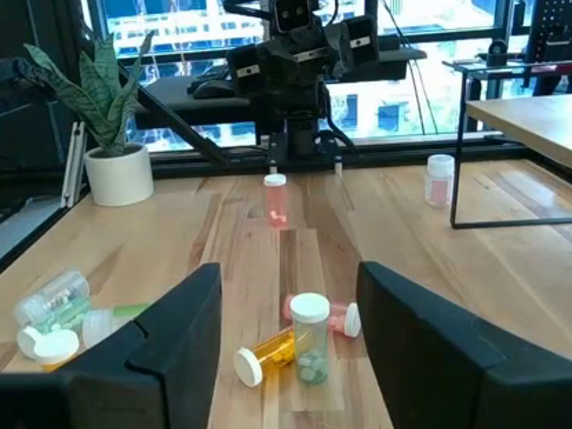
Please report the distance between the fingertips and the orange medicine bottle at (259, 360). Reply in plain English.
Right now, the orange medicine bottle at (259, 360) is 0.233 metres from the gripper tips.
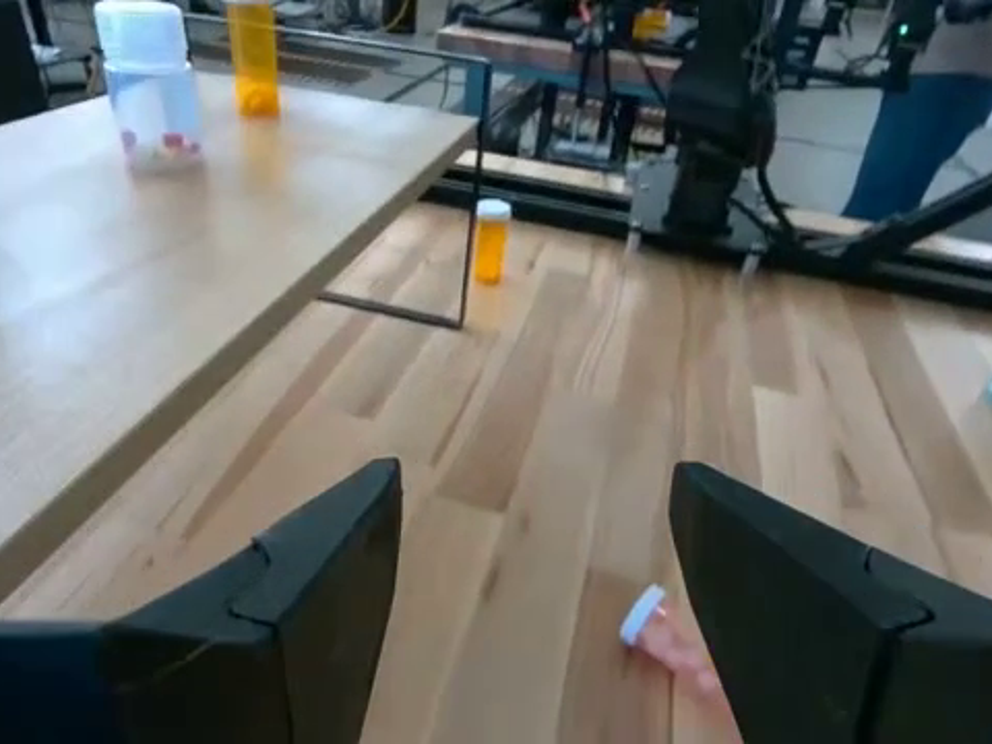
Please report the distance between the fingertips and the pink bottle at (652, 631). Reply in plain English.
Right now, the pink bottle at (652, 631) is 0.196 metres from the gripper tips.
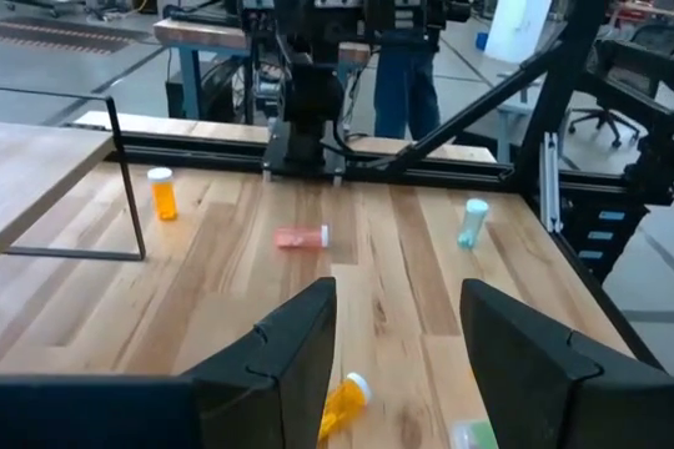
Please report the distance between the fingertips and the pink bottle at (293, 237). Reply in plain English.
Right now, the pink bottle at (293, 237) is 0.402 metres from the gripper tips.
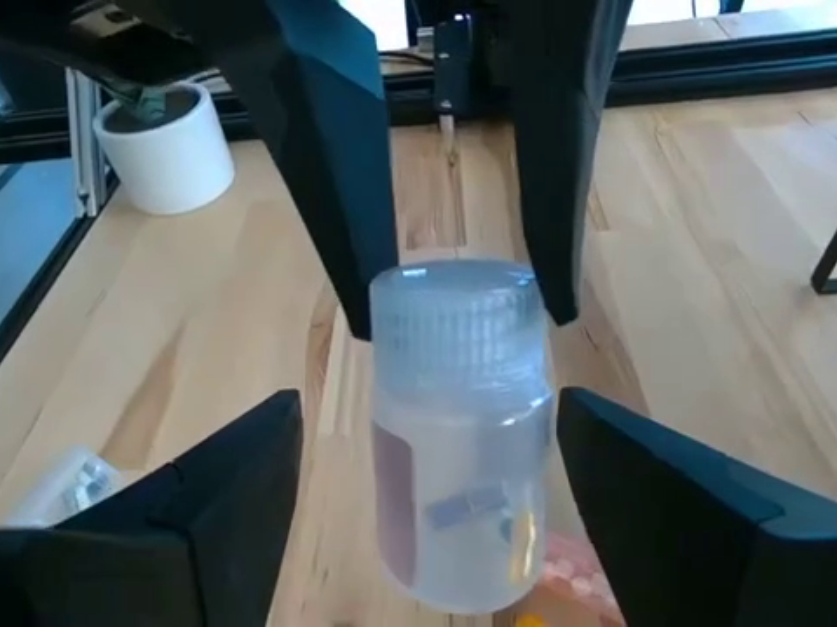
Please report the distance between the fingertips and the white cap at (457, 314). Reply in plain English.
Right now, the white cap at (457, 314) is 0.029 metres from the gripper tips.
